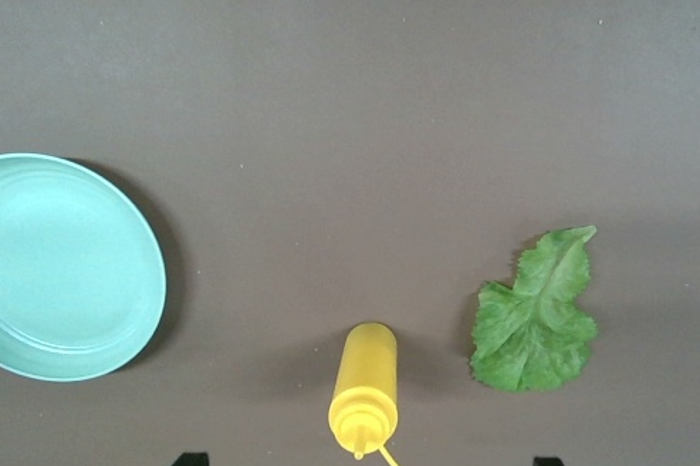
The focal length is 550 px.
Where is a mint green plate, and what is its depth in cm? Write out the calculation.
Pixel: (60, 273)
Edge pixels: (60, 159), (60, 380)
Apparent span = 380 - 159 = 221 px
True span ≈ 19.4 cm
Distance from the camera = focal length * true span / apparent span = 550 * 19.4 / 221 = 48.3 cm
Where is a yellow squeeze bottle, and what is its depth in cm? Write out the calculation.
Pixel: (362, 415)
Edge pixels: (331, 427), (396, 412)
Apparent span = sqrt((396 - 331)^2 + (427 - 412)^2) = 67 px
True span ≈ 4.5 cm
Distance from the camera = focal length * true span / apparent span = 550 * 4.5 / 67 = 36.9 cm
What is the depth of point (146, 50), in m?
0.437
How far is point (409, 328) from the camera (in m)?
0.507
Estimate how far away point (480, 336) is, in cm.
48.9
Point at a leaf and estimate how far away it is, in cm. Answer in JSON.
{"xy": [530, 331], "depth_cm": 50.0}
